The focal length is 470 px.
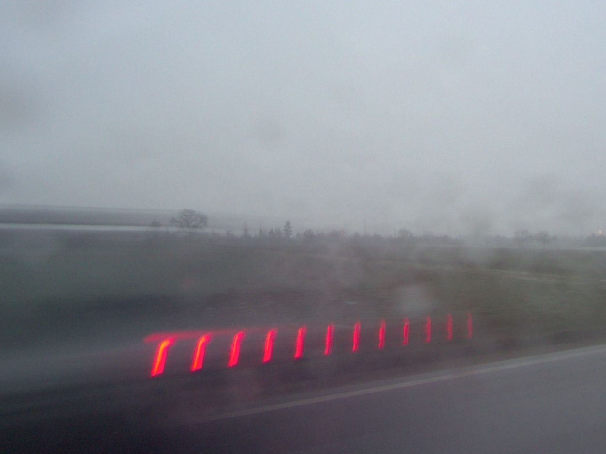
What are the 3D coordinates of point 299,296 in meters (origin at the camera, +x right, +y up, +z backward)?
(-0.01, -0.32, -2.29)

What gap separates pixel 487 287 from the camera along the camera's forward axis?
279 centimetres

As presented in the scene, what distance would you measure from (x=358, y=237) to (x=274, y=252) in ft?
1.70

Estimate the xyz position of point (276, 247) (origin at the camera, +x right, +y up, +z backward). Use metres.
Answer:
(-0.13, -0.09, -2.35)

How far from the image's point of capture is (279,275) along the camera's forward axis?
7.75 feet

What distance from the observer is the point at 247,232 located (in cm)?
223

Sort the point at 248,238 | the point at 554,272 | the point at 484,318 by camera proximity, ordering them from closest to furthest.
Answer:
the point at 248,238
the point at 484,318
the point at 554,272

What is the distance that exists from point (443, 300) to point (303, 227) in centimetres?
90

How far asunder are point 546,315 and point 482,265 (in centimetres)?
1563

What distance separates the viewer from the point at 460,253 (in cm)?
281

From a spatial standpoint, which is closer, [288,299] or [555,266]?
[288,299]

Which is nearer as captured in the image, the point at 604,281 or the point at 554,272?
the point at 604,281

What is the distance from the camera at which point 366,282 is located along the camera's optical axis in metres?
2.79

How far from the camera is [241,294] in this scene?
2.55 meters

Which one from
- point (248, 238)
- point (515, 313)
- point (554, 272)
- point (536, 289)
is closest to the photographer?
point (248, 238)

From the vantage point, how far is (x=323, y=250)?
2334mm

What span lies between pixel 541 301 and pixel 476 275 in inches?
833

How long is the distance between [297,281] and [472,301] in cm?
110

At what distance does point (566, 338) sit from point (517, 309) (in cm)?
597

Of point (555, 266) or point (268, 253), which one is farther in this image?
point (555, 266)

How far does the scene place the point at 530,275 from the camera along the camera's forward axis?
3352 centimetres

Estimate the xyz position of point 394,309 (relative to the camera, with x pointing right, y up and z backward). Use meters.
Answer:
(0.48, -0.42, -2.46)

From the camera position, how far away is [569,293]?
2391cm
